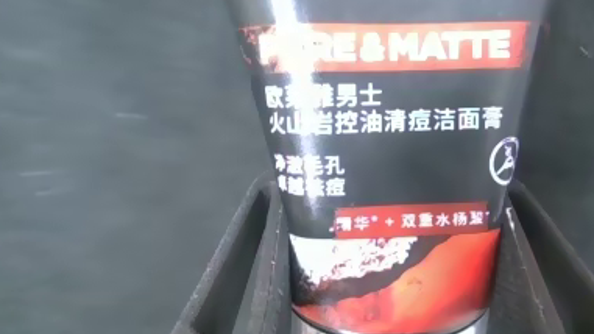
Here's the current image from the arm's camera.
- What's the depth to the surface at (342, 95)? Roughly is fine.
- Roughly 4 in from the viewpoint.
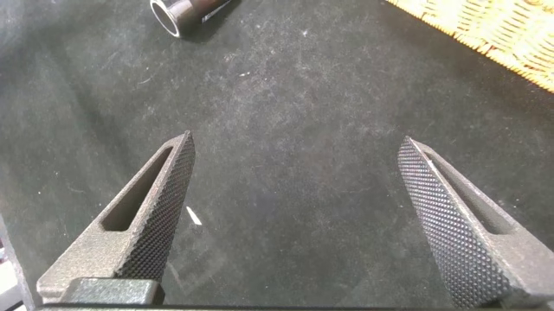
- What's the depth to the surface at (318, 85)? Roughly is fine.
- Roughly 10 in from the viewpoint.
